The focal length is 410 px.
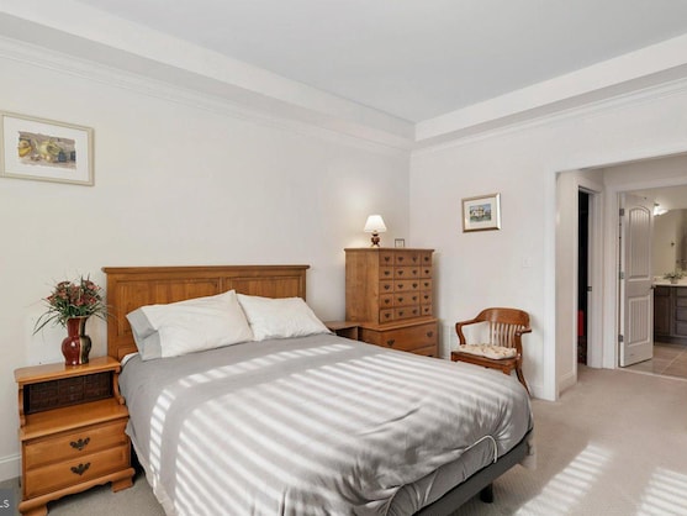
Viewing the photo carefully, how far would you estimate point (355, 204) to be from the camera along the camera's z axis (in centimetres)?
433

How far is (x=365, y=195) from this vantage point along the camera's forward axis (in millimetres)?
4417

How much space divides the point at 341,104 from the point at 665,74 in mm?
2391

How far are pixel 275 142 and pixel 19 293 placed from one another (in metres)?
2.23

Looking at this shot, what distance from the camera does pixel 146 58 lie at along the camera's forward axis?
8.36ft

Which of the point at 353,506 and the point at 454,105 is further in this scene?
the point at 454,105

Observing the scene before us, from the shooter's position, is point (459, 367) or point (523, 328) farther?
point (523, 328)

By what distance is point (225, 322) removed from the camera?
272cm

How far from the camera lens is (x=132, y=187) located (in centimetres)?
282

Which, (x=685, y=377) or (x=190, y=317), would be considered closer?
(x=190, y=317)

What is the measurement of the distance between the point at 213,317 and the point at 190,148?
1343 mm

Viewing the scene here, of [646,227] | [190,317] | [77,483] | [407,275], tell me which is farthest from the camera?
[646,227]

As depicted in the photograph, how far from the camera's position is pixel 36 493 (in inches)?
77.6

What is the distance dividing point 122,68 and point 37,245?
129 cm

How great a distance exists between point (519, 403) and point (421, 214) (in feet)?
9.75

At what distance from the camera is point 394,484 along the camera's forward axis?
1486mm

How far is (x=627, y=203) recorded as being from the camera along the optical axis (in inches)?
196

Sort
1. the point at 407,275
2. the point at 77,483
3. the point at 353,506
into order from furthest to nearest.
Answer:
1. the point at 407,275
2. the point at 77,483
3. the point at 353,506

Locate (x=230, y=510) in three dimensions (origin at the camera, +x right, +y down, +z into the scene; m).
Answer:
(-0.36, 0.79, 1.26)

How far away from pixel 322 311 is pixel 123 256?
1908mm

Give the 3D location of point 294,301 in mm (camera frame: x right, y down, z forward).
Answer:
(-408, 358, 3327)

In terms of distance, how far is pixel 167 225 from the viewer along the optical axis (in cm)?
298

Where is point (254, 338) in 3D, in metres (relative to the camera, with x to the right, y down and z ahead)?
(-0.63, 0.57, 2.86)
